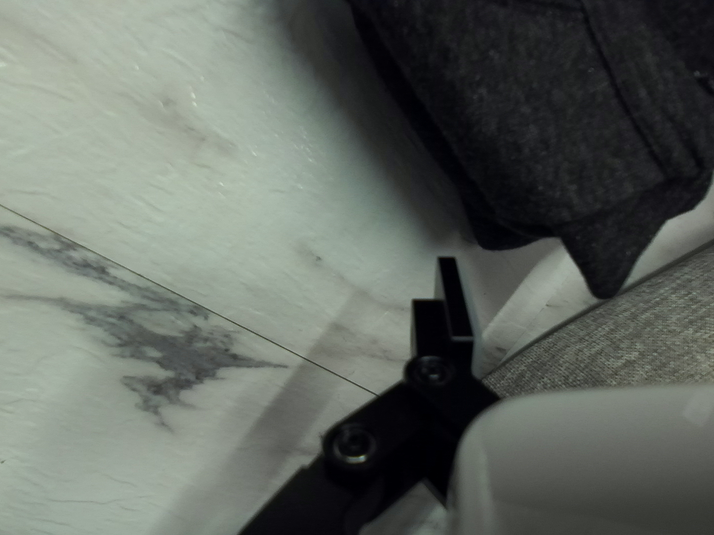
Prompt: Quick sanity check: the sweatshirt at 541,119 more than 30 centimeters out from the camera? Answer yes or no.
Response: no

Prompt: The spot at pixel 185,314 vs the spot at pixel 501,126, which is nearer the lens?
Response: spot at pixel 501,126

Prompt: Which one's further back, the spot at pixel 690,479 or the spot at pixel 341,119?
Response: spot at pixel 341,119

Prompt: what is distance of the spot at pixel 534,460 to the camera
I need it in centimetres.
Response: 6.7

Prompt: Roughly how far is the sweatshirt at 541,119 from the spot at pixel 341,119 in the actual scene (centimetres)?
Response: 7.8

Prompt: Under 10 centimeters from the camera, the spot at pixel 326,320? Answer yes or no.
Response: no

Prompt: Any idea how far the spot at pixel 690,479 is from the spot at pixel 501,126 (centimetres)?
Response: 10.8

Prompt: What's the depth to the spot at pixel 237,70 (centimetres)?
Response: 17.7

